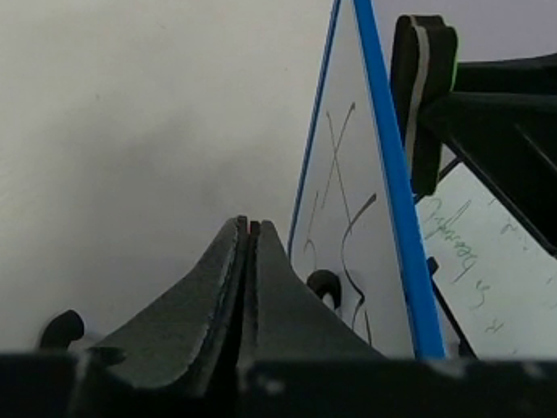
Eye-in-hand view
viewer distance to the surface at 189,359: 73 mm
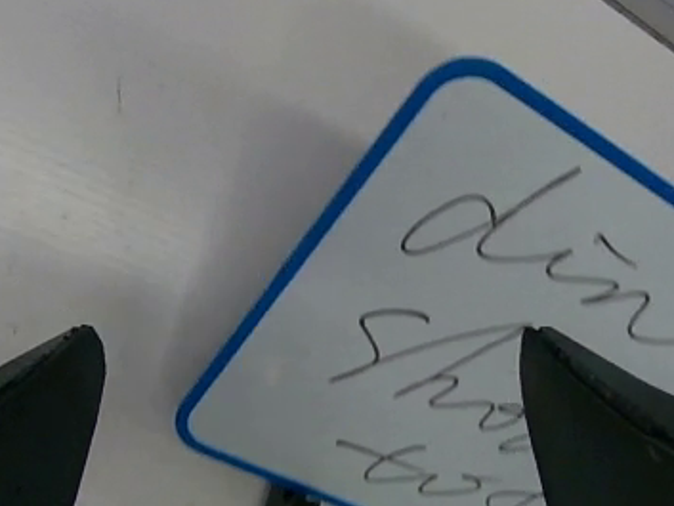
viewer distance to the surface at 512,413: 333 mm
